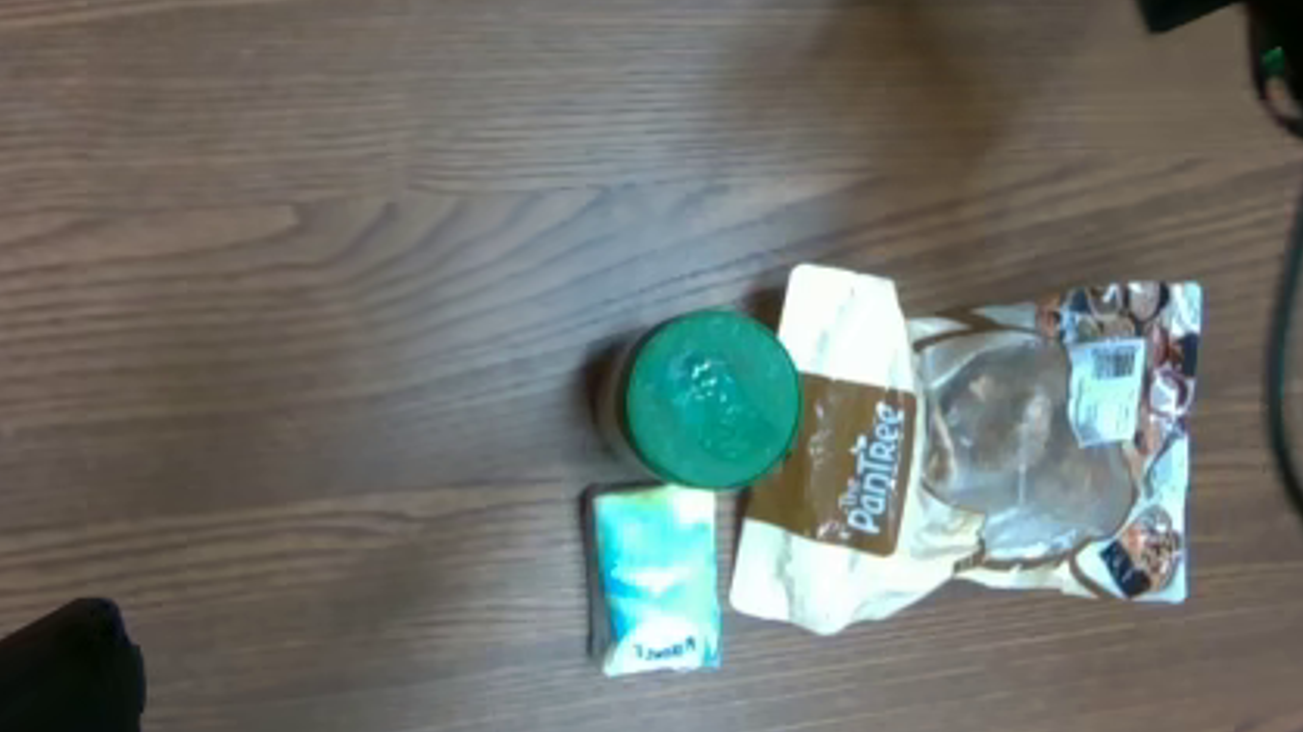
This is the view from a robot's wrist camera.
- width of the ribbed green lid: 0.065 m.
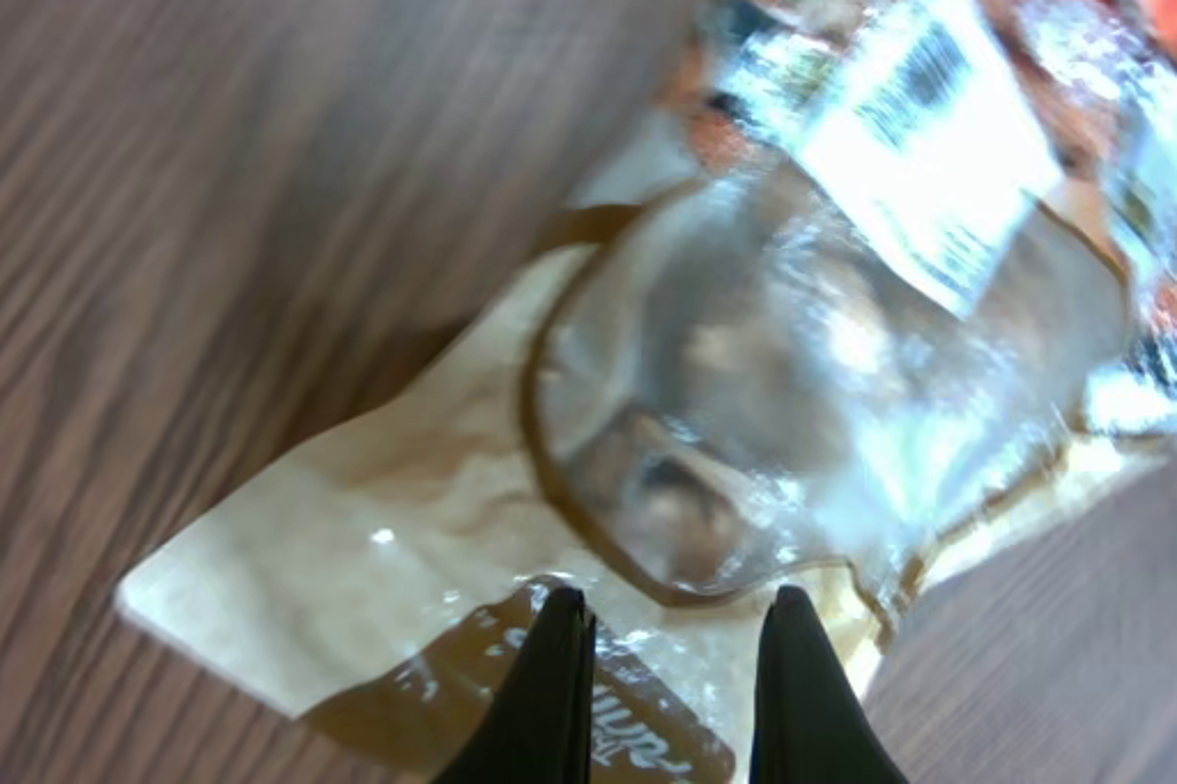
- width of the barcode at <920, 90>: 0.011 m.
